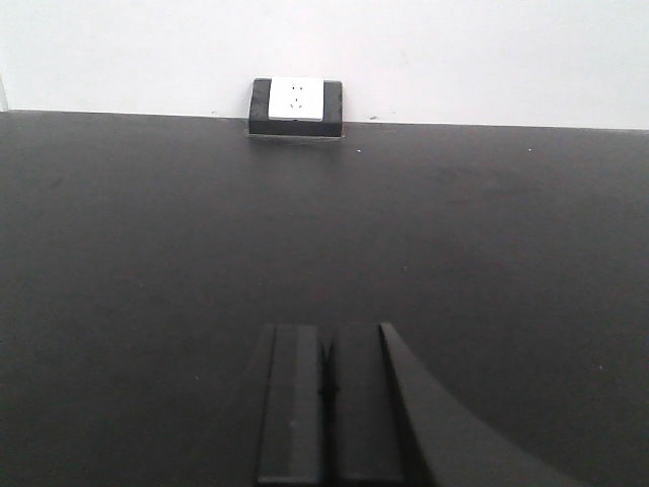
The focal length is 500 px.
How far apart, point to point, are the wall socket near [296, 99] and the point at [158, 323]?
50.2 centimeters
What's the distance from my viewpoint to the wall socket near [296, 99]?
79.4 centimeters
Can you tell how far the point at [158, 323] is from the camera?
38.2 centimeters
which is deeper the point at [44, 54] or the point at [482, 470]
the point at [44, 54]
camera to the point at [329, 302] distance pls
40.9 centimeters
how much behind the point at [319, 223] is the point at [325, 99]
26.7 centimeters
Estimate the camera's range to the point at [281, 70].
82.7 centimeters
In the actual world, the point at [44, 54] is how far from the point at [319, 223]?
60.2 centimeters
